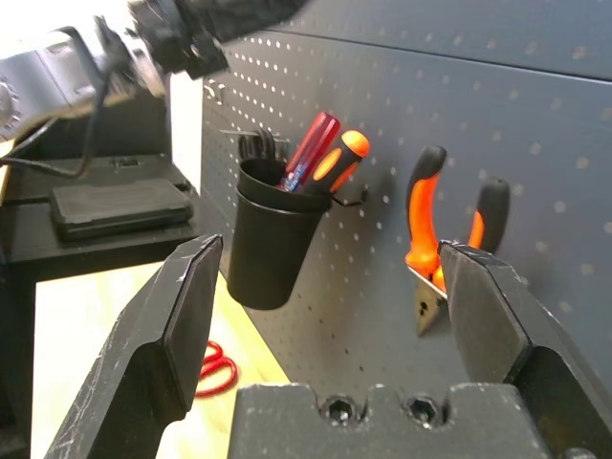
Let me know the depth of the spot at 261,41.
464 mm.
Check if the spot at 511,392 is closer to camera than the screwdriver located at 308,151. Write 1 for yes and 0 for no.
1
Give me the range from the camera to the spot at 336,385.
414 mm.
